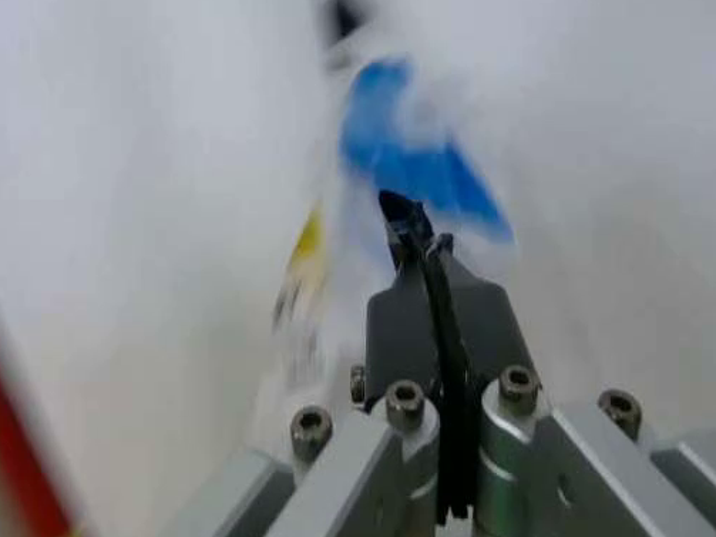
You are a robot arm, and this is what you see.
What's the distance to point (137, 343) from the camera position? 72.4 cm
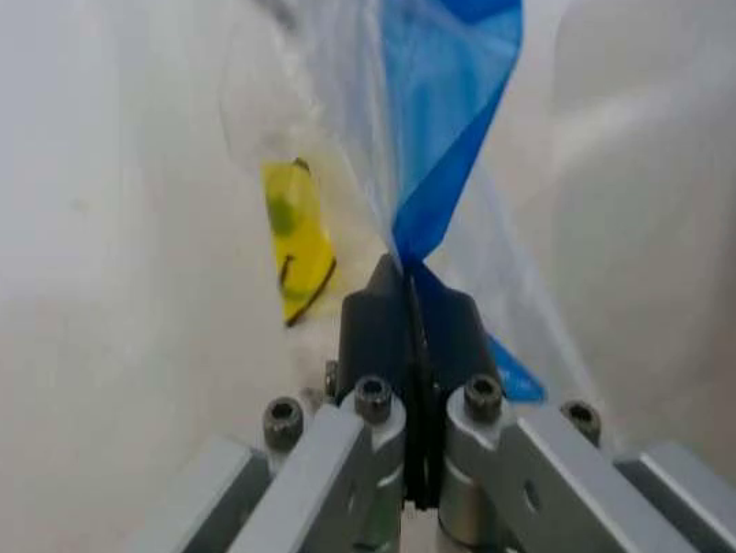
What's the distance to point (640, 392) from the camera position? 41.8 cm
